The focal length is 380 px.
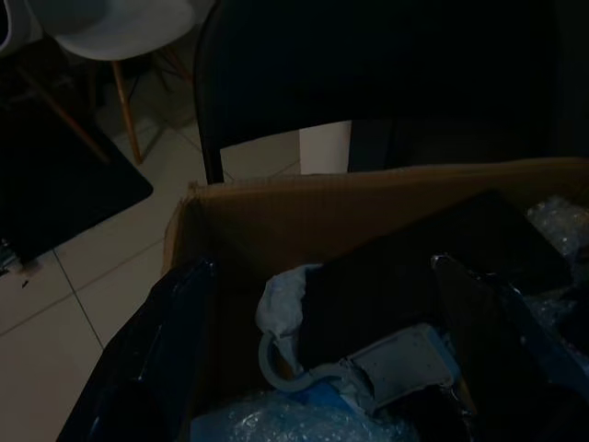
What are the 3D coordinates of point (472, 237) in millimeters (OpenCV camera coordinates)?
(156, 14, 346)

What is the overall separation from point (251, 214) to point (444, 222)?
0.196 meters

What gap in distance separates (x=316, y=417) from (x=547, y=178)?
0.328 metres

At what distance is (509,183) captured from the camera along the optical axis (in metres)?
0.393

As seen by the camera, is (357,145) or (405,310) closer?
(405,310)

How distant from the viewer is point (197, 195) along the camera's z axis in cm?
36.8

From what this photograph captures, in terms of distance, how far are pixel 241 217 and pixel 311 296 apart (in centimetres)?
11.2

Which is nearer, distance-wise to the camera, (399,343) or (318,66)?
(399,343)

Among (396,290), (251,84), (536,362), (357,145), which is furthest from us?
(357,145)

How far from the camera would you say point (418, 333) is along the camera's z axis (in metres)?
0.292

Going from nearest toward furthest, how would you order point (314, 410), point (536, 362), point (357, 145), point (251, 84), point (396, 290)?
point (536, 362), point (314, 410), point (396, 290), point (251, 84), point (357, 145)

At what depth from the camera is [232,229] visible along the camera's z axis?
0.404 m

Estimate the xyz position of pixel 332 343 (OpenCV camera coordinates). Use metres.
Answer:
(0.029, 0.109, 0.341)

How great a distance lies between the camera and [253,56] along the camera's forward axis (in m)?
0.417

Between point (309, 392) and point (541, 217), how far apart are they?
0.256 m

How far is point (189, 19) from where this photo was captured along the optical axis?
44.75 inches

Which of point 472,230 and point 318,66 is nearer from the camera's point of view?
point 472,230

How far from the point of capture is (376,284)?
0.363 metres

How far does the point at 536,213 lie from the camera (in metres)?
0.342

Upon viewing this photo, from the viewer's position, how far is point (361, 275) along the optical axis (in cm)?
38.9

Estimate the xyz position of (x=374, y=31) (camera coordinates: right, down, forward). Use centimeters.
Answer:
(8.2, -21.3, 42.2)

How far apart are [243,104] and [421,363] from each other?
0.322 meters

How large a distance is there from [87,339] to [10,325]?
0.703 feet
